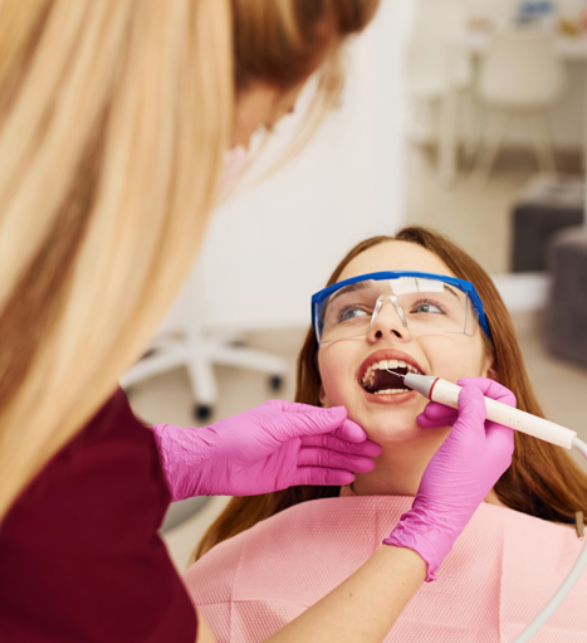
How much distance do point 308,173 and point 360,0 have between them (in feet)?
9.14

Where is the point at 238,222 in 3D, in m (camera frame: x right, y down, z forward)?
(-0.24, -0.43, 3.51)

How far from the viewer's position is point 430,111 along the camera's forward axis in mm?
3554

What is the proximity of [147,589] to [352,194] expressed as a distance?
9.79 ft

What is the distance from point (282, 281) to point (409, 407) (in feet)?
8.20

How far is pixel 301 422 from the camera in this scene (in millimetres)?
1188

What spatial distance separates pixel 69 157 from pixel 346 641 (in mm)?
538

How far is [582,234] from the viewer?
11.3ft

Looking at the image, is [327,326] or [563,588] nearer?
[563,588]

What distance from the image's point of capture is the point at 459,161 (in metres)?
3.68

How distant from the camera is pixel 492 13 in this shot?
3451 mm

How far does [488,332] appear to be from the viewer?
1.34 meters

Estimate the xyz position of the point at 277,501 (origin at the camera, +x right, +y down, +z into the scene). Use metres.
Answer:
(-0.03, 0.33, 1.45)

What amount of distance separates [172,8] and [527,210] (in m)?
3.39

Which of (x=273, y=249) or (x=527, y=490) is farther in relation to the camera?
(x=273, y=249)

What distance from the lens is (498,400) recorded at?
109 cm

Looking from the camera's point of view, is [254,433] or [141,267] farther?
[254,433]

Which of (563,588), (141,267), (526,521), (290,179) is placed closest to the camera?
(141,267)

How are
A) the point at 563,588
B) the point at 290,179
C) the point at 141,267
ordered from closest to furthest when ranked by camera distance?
the point at 141,267
the point at 563,588
the point at 290,179

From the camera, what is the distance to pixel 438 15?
3428mm

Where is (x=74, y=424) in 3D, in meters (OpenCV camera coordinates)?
(-0.17, 0.08, 0.61)

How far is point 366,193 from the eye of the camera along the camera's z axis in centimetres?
353

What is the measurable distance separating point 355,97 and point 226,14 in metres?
2.83
